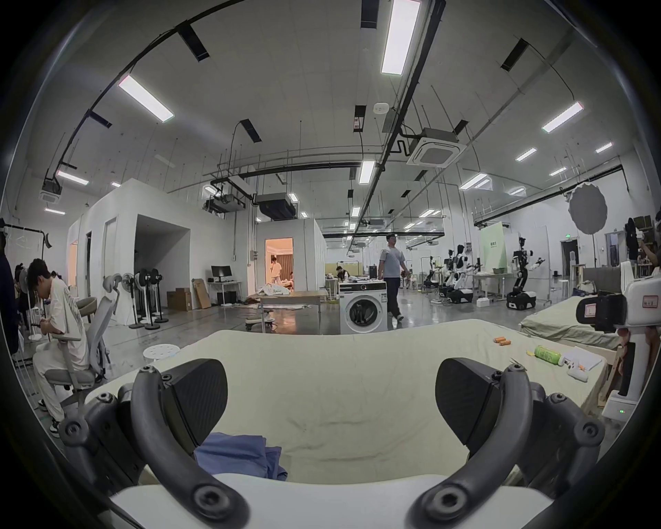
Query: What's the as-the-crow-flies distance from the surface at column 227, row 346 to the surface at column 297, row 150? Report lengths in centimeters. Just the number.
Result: 687.6
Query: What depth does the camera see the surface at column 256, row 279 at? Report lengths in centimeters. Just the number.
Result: 729.2
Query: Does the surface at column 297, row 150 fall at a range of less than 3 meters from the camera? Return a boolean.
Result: False
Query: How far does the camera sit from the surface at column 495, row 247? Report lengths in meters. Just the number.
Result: 4.221
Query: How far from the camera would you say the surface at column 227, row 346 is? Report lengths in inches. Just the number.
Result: 38.6
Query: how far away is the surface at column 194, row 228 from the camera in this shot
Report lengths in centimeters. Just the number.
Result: 485.3
